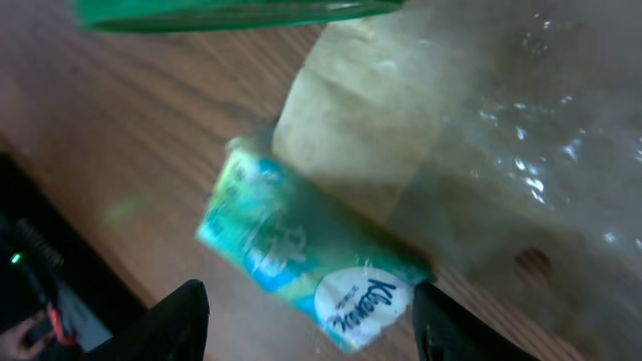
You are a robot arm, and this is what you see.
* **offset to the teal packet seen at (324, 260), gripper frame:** right by 0.2 cm, up by 0.3 cm, forward by 1.3 cm
